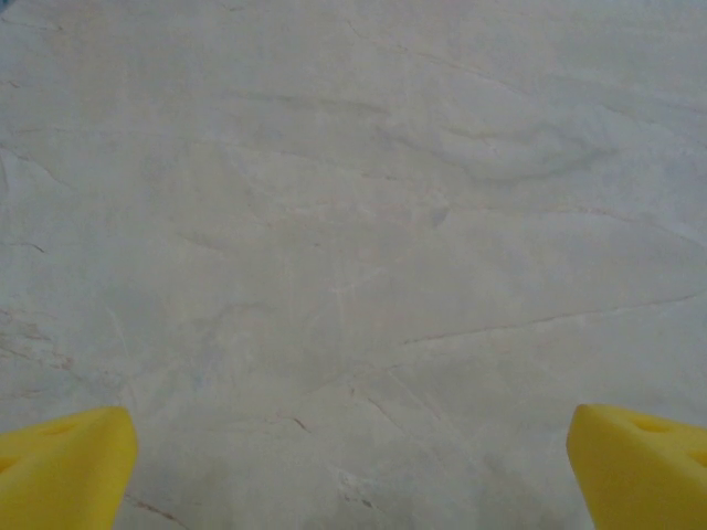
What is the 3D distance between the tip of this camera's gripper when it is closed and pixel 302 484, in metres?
0.04

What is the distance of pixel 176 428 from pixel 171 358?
0.073 ft

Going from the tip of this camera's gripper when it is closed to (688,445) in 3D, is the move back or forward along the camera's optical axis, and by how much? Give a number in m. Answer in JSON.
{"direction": "back", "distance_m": 0.022}

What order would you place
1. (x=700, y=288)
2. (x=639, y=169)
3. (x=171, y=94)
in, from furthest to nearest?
(x=171, y=94) → (x=639, y=169) → (x=700, y=288)

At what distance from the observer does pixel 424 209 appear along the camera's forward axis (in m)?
0.17

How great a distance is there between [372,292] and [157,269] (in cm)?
7.7

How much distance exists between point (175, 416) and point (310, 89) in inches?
6.05

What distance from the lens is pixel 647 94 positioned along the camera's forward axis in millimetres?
200

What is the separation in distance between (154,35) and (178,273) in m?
0.16

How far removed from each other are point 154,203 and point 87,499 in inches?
4.63

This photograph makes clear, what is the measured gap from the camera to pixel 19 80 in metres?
0.21

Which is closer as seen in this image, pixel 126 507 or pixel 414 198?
pixel 126 507

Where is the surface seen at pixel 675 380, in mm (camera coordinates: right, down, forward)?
(100, 35, 130)

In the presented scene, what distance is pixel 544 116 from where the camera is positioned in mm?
193

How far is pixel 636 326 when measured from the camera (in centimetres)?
13.9

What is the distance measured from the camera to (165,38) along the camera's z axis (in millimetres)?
231

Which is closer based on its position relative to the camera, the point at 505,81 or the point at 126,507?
the point at 126,507

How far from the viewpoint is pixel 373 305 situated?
0.477ft

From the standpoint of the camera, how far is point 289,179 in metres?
0.18

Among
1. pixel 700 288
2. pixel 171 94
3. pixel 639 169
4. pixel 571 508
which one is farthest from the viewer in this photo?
pixel 171 94

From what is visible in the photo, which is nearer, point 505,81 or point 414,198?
point 414,198

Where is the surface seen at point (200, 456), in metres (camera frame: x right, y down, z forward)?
(-0.041, 0.054, 0.121)

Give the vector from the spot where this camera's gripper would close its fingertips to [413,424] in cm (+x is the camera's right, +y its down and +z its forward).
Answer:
(1.8, 1.0, 3.2)

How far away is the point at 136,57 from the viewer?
222 mm

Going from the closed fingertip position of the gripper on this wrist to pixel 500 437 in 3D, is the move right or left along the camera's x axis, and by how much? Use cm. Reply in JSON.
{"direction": "right", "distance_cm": 4.3}

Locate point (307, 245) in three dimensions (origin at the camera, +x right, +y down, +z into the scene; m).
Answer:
(-0.014, -0.008, 0.158)

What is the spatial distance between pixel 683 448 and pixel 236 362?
0.11 metres
